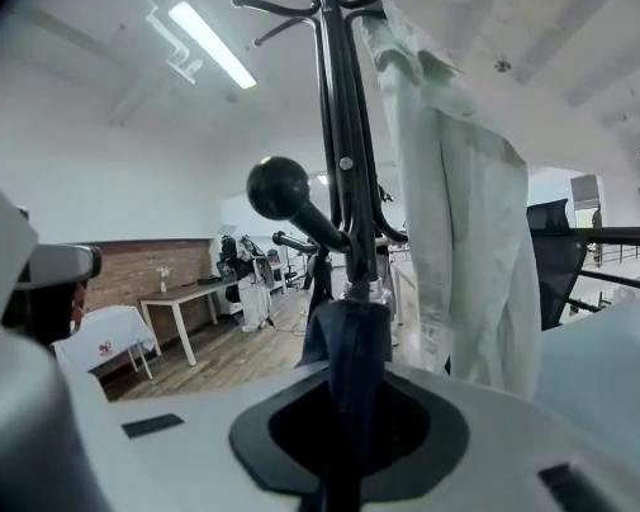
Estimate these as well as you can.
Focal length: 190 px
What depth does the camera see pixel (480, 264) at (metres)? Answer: 0.17 meters.
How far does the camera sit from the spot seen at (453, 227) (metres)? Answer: 0.20 meters.
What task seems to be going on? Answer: Handling clothes on a rack
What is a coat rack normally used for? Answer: Hanging coats and other clothes
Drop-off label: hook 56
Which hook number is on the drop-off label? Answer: The label says hook 56.
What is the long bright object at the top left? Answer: A ceiling light
